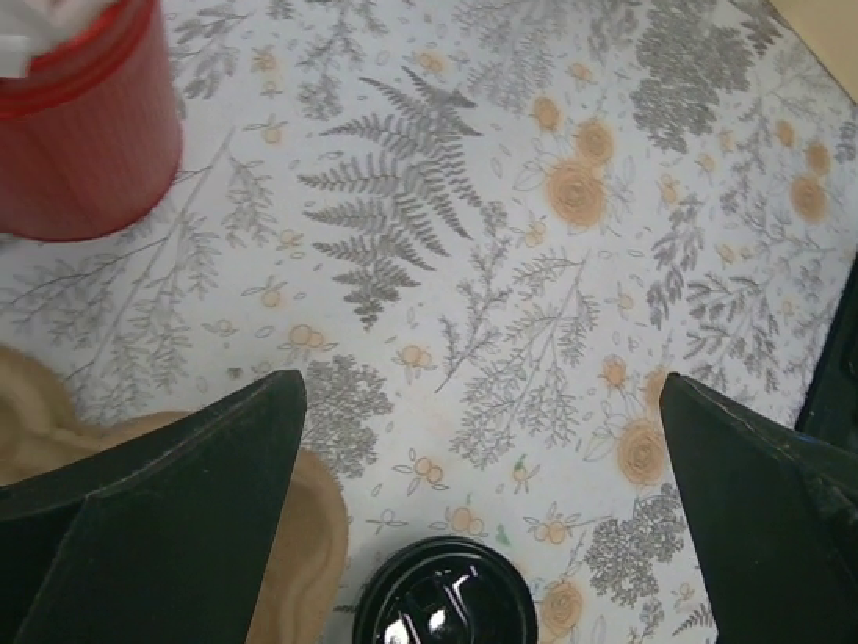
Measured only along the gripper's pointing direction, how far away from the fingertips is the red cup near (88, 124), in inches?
3.4 in
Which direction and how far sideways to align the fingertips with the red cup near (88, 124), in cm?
left: 12.6 cm
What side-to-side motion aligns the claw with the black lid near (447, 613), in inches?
left: 0.8 in
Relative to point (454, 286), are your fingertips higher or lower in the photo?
lower
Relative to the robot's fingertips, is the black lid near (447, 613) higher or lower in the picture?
lower
